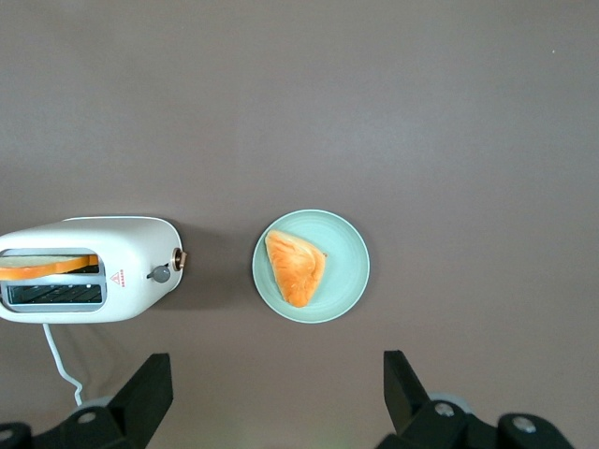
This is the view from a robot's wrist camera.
Operator: Give me the depth of the toaster. (in cm)
Don't guess: give "None" if it isn't shown.
Robot: I'd say 47.3 centimeters.
Operator: Do you have the small brass-coloured knob in sight? Reply YES or NO.
Robot: YES
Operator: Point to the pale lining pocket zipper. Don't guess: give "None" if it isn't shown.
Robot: None
Operator: If I'm looking through this camera, how far away is the surface at column 520, row 224, in cm?
Robot: 61.9 centimeters, roughly.
